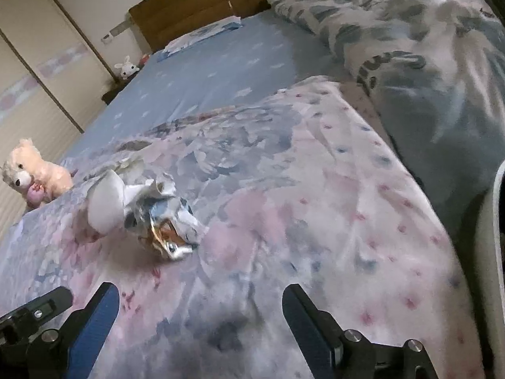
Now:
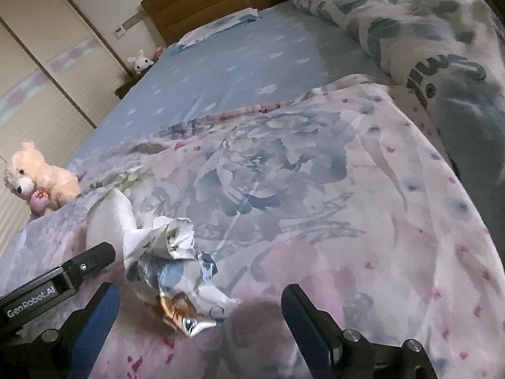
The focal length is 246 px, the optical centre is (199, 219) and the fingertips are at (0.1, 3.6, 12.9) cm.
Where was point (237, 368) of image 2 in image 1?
[208, 280]
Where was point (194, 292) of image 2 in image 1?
[175, 216]
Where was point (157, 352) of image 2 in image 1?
[147, 283]
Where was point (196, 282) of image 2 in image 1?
[176, 210]
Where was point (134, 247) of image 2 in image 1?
[132, 197]
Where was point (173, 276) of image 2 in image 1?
[160, 209]
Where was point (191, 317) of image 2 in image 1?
[173, 241]
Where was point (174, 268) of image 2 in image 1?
[161, 204]
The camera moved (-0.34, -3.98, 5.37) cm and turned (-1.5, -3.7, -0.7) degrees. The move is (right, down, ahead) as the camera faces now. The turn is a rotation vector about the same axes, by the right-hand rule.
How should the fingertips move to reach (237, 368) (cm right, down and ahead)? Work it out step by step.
Same point in image 1: (208, 280)
Lens distortion: too large to triangulate
Depth ≈ 11.0 cm
Right of the camera ≈ 2.0 cm
Down from the camera ≈ 7.7 cm
Offset = (right, down, depth) - fingertips = (2.0, 7.7, 11.0) - (0.1, 3.6, 12.9) = (1.9, 4.1, -1.9) cm
Between the fingers? no
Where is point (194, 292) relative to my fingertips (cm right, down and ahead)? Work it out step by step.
Same point in image 1: (175, 216)
Lens distortion: small
Corrected for the turn = (175, 216) rotated by (1.5, 3.7, 0.7) degrees = (191, 209)
Shift in y = 209 - 292 = -83 px
Pixels from centre = 209 - 219 = -10 px
Depth = (focal length · move down - pixels from centre · move ahead) / shift = (246 · (-3.98) - (-10) · 5.37) / (-83) = (-979.08 - (-53.7)) / (-83) = -925.38 / (-83) = 11.1 cm
Right of the camera = (x - centre x) · depth / focal length = (194 - 199) · 11.1 / 246 = -0.2 cm
Down from the camera = (y - centre y) · depth / focal length = (292 - 219) · 11.1 / 246 = 3.3 cm
Offset = (right, down, depth) - fingertips = (-0.2, 3.3, 11.1) - (0.1, 3.6, 12.9) = (-0.3, -0.3, -1.8) cm
Between the fingers? yes
